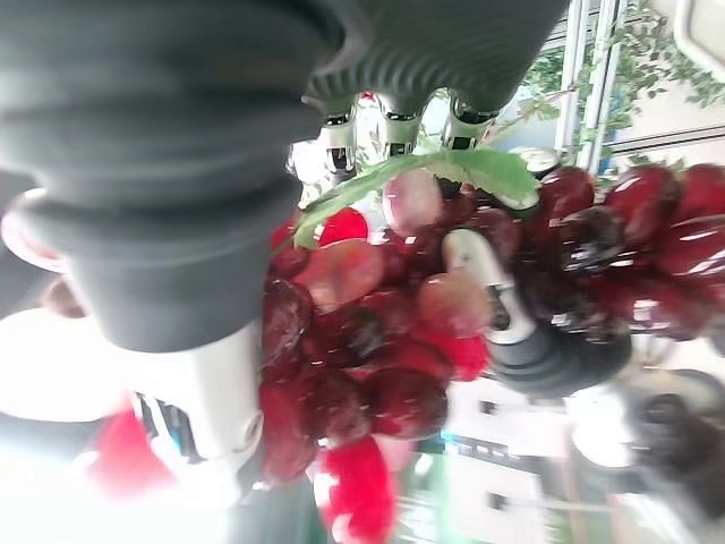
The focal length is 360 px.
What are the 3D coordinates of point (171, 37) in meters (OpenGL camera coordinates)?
(-0.020, 0.029, -0.041)

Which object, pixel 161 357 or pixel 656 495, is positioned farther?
pixel 656 495

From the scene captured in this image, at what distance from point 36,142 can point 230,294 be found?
1.29 inches

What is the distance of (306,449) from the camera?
4.04 inches

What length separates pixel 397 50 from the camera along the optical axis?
0.072 m

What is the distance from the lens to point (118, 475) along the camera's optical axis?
0.091 meters

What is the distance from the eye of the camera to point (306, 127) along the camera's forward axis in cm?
6.1

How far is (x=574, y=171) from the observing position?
15.2 cm

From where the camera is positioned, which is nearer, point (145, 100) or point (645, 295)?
point (145, 100)

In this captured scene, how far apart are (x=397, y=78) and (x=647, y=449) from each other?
23.4 cm

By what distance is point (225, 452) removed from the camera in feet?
0.267

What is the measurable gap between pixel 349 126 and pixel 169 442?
0.399ft

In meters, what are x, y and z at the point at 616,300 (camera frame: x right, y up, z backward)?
(0.112, -0.005, -0.149)

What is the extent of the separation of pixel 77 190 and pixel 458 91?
9.1 cm

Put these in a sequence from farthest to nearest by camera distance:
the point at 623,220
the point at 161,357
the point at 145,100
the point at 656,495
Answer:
the point at 656,495, the point at 623,220, the point at 161,357, the point at 145,100

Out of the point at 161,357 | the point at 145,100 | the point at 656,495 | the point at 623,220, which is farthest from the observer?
the point at 656,495

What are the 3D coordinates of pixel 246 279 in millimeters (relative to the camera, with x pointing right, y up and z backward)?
(-18, 2, -66)

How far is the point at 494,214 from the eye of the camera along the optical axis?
0.475 feet

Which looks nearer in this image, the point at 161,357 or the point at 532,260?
the point at 161,357

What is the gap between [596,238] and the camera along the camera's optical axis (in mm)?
140

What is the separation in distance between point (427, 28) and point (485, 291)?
0.089 metres

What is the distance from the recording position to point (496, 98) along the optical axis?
10.1 cm

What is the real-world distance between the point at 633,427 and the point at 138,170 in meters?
0.258
